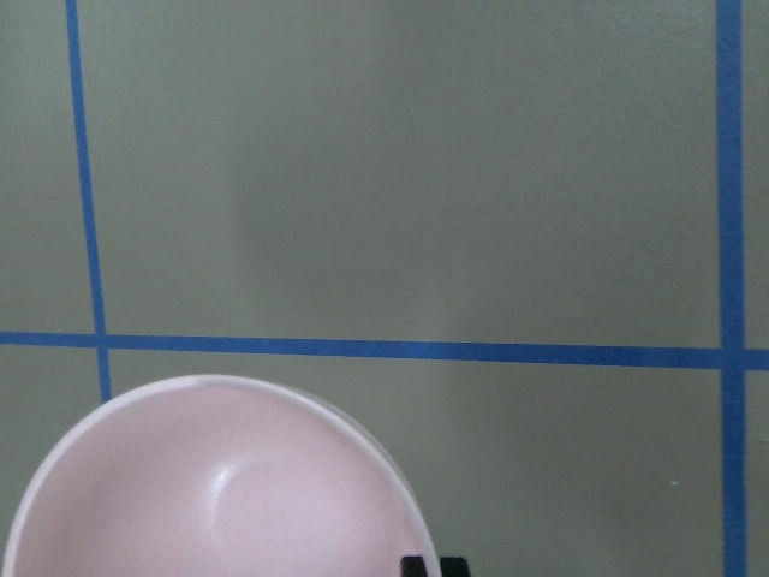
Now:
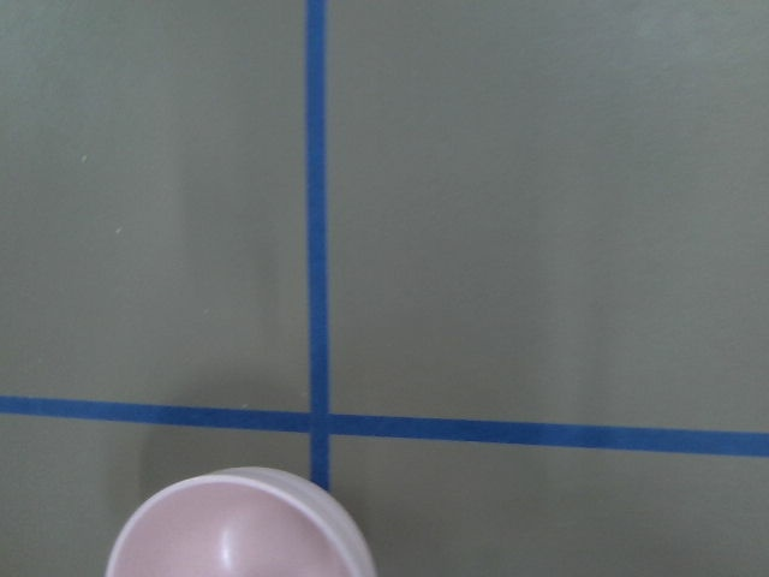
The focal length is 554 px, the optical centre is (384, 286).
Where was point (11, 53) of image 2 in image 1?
out of view
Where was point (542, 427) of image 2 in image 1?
[220, 340]
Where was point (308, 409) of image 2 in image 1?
[92, 332]
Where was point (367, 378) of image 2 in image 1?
[122, 310]
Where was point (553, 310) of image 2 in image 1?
[221, 260]
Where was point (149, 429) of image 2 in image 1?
[9, 348]
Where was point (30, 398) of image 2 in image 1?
out of view
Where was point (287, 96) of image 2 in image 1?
[68, 120]
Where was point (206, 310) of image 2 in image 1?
[34, 267]
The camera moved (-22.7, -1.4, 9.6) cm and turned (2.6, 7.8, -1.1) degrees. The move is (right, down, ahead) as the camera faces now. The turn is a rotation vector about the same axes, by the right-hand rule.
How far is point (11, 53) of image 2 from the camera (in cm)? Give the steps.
Match in image 1: out of view, so can't triangulate
Depth ≈ 30.2 cm
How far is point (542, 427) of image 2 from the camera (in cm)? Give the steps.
Match in image 1: (220, 340)
Lens distortion: small
Corrected for the turn = (220, 340) rotated by (-2.6, -7.8, 1.1) degrees = (131, 365)
Disparity in x = 131 - 542 = -411 px
Pixels from centre = 131 - 384 = -253 px
Depth = (focal length × move right - pixels from centre × move ahead) / disparity = (554 × (-22.7) - (-253) × 9.6) / (-411) = (-12575.8 - (-2428.8)) / (-411) = -10147 / (-411) = 24.7 cm
